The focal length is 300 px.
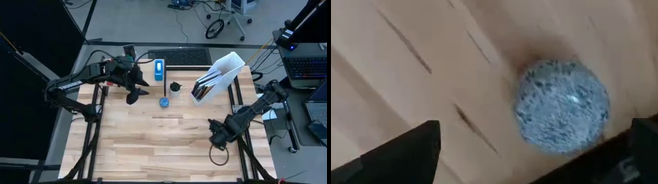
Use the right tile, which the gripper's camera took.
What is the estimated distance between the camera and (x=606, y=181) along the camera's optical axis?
9.12 inches

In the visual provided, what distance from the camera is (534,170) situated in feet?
0.847

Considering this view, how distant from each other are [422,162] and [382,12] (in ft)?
0.437

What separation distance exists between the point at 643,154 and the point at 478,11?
0.136 meters

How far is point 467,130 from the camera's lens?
0.771ft

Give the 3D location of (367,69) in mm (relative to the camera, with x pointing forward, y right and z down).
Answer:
(207, -87, -15)

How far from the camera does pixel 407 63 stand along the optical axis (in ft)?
0.680

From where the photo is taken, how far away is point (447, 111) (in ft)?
0.742

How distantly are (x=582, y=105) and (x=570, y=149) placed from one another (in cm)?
3.6

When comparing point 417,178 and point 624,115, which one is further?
point 624,115

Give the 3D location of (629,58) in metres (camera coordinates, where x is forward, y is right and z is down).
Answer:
(0.216, 0.101, -0.025)

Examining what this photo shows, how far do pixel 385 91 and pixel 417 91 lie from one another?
0.022 metres

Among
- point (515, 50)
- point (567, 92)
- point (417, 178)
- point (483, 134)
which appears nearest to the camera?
point (417, 178)

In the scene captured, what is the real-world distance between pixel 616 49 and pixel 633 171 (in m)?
0.098

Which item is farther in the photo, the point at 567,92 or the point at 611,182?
the point at 611,182

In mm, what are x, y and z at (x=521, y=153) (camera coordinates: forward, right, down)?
(249, 22, 51)

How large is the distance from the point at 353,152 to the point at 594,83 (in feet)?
0.617

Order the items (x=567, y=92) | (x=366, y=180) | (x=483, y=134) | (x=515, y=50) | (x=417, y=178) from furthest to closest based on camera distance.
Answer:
(x=483, y=134)
(x=515, y=50)
(x=567, y=92)
(x=417, y=178)
(x=366, y=180)

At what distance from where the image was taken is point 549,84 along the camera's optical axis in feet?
0.588

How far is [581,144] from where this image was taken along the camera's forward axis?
19.9 cm

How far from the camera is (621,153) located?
0.235 m

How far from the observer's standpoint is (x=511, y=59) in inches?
8.30

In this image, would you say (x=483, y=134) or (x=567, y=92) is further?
(x=483, y=134)
